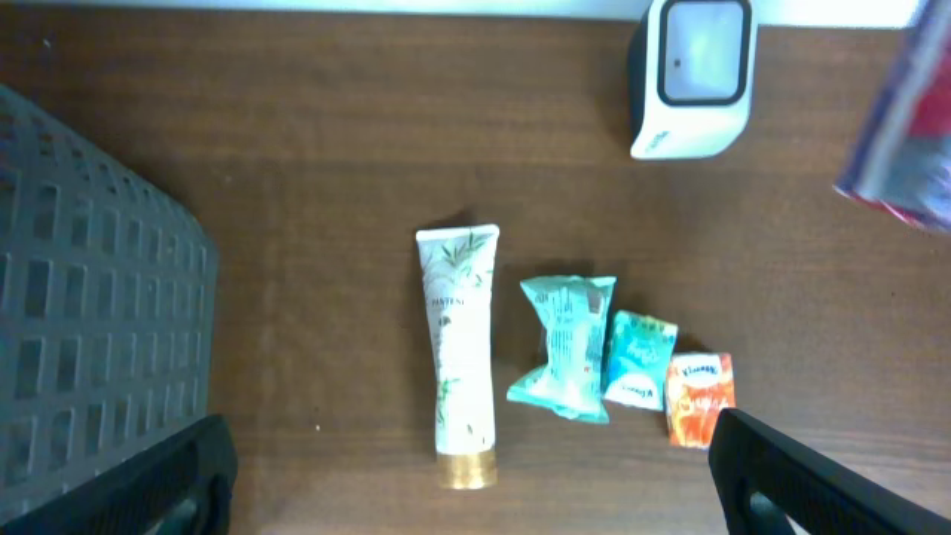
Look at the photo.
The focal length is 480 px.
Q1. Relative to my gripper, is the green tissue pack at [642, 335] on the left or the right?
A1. right

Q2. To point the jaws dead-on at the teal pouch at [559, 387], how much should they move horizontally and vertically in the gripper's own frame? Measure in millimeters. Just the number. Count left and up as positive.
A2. -66, -181

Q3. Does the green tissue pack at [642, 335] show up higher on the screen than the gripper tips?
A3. yes

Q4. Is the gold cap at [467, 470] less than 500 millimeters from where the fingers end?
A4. yes

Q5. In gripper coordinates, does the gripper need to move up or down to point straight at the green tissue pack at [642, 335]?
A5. down

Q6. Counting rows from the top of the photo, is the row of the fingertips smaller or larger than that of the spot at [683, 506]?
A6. smaller

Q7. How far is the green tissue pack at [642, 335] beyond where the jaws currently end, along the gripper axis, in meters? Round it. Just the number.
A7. 0.27

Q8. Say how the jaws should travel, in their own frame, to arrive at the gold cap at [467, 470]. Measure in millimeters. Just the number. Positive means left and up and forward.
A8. 7, -236, 199

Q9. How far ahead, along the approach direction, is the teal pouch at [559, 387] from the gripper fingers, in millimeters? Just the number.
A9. 233

